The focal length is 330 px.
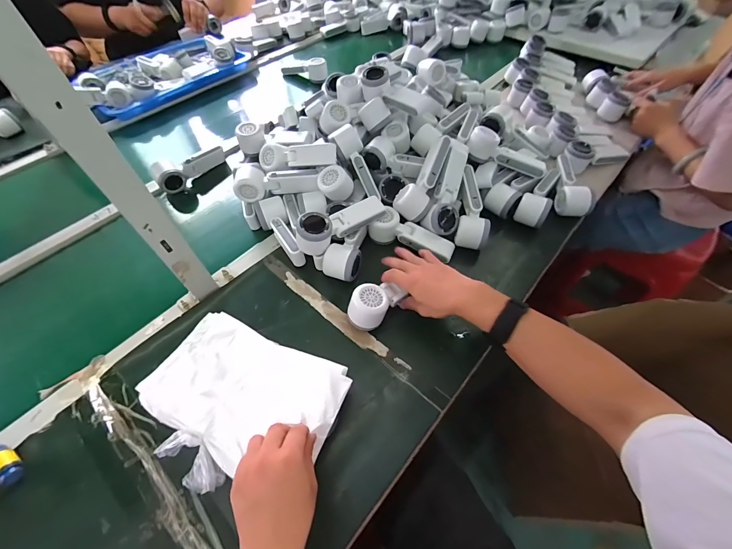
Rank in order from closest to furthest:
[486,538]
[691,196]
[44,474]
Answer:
[44,474], [486,538], [691,196]

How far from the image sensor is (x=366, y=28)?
1.234 m

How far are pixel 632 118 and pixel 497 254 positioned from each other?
23.69 inches

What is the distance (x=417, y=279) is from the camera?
1.602 feet

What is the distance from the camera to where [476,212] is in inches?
23.99

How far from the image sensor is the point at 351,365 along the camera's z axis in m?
0.494

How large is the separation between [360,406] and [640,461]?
30.3cm

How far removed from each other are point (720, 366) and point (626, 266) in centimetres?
33.3

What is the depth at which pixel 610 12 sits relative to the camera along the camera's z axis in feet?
3.403

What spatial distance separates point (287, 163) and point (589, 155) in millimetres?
627

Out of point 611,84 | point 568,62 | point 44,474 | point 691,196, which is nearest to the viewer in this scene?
point 44,474

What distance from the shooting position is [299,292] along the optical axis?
0.572 metres

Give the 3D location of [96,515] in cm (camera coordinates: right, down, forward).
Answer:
(-33.1, 29.6, 40.2)

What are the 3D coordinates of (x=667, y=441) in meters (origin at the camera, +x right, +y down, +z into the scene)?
(0.256, 0.142, 0.279)

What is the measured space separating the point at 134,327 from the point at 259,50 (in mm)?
1064

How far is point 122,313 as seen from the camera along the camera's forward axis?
0.573 metres

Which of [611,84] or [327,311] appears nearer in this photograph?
[327,311]

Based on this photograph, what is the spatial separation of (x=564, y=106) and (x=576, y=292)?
0.719m

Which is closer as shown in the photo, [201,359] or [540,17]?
[201,359]

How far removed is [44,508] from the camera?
40.4 centimetres

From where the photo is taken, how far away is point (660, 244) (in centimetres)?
86.9

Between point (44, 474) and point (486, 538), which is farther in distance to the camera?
point (486, 538)

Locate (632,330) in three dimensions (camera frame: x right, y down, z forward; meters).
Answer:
(0.682, 0.144, 0.841)
